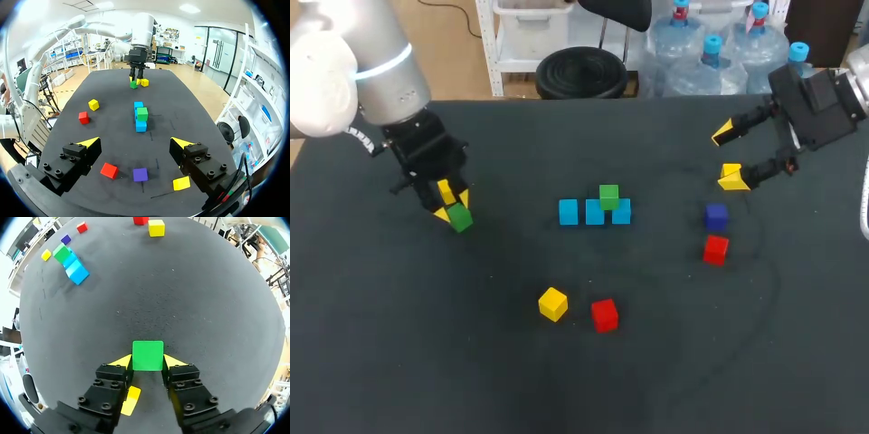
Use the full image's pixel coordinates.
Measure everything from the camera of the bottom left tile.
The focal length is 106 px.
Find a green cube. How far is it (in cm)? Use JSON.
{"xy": [147, 355], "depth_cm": 9.2}
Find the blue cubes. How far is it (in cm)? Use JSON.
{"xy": [76, 270], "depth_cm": 13.4}
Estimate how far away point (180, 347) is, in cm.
12.2
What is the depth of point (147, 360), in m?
0.091
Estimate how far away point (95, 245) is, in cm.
18.3
